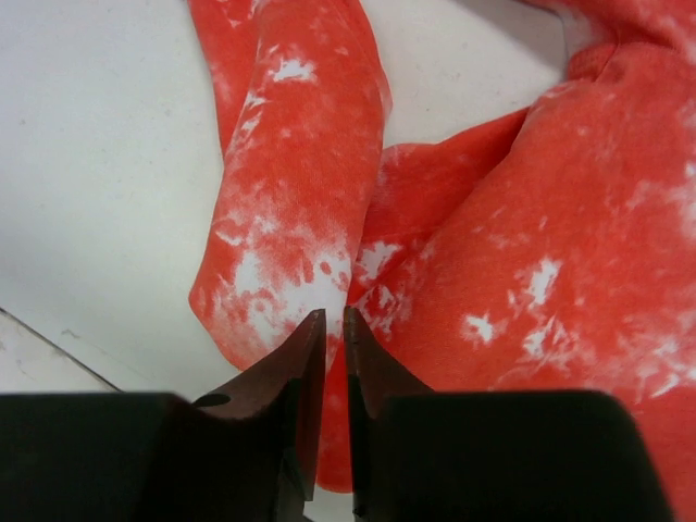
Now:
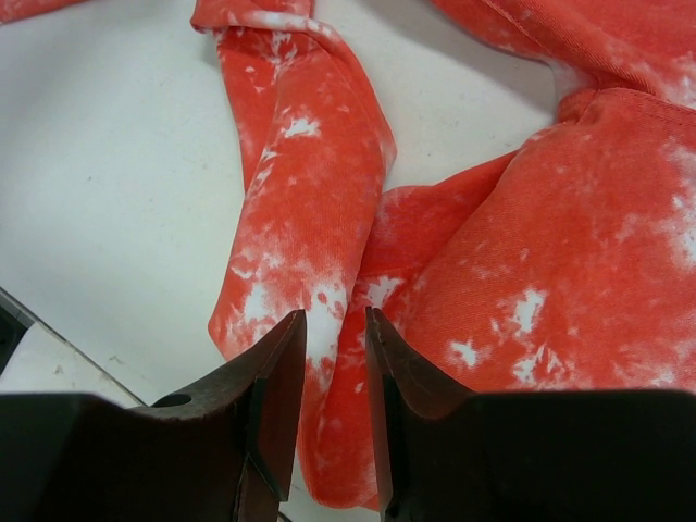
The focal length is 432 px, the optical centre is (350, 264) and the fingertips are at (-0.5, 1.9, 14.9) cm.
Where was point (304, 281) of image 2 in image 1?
[304, 249]
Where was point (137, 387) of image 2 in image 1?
[97, 364]
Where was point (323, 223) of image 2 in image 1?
[323, 183]
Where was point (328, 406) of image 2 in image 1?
[329, 382]
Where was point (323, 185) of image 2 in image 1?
[321, 139]
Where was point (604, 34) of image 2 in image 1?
out of view
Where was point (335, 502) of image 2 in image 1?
[337, 487]
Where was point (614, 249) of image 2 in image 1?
[624, 217]
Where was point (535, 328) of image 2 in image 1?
[548, 300]
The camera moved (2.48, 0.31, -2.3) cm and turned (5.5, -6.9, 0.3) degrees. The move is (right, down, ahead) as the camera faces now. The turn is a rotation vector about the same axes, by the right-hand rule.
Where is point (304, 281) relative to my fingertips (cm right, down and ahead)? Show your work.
Match in image 1: (304, 249)
Lens distortion: small
Corrected for the turn = (304, 249) rotated by (-5.5, 6.9, -0.3) degrees = (356, 291)
Shift in x = 356 - 304 = 52 px
Pixels from centre = 356 - 350 = 6 px
Depth = (focal length × move right - pixels from centre × move ahead) / shift = (432 × 2.48 - 6 × (-2.3)) / 52 = (1071.36 - (-13.8)) / 52 = 1085.16 / 52 = 20.9 cm
Right of the camera = (x - centre x) × depth / focal length = (304 - 350) × 20.9 / 432 = -2.2 cm
Down from the camera = (y - centre y) × depth / focal length = (281 - 264) × 20.9 / 432 = 0.8 cm
From the fingertips = (right, down, depth) - fingertips = (-2.2, 0.8, 20.9) - (-0.5, 1.9, 14.9) = (-1.7, -1.1, 6.0) cm
If I closed now, would that point be between the fingertips? no
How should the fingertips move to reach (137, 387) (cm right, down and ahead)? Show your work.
Match in image 1: (97, 364)
Lens distortion: small
Corrected for the turn = (97, 364) rotated by (-5.5, 6.9, -0.3) degrees = (158, 402)
Shift in x = 158 - 137 = 21 px
Pixels from centre = 158 - 350 = -192 px
Depth = (focal length × move right - pixels from centre × move ahead) / shift = (432 × 2.48 - (-192) × (-2.3)) / 21 = (1071.36 - 441.6) / 21 = 629.76 / 21 = 30.0 cm
Right of the camera ≈ -14.9 cm
Down from the camera ≈ 8.7 cm
From the fingertips = (right, down, depth) - fingertips = (-14.9, 8.7, 30.0) - (-0.5, 1.9, 14.9) = (-14.4, 6.8, 15.1) cm
If I closed now, would that point be between the fingertips? no
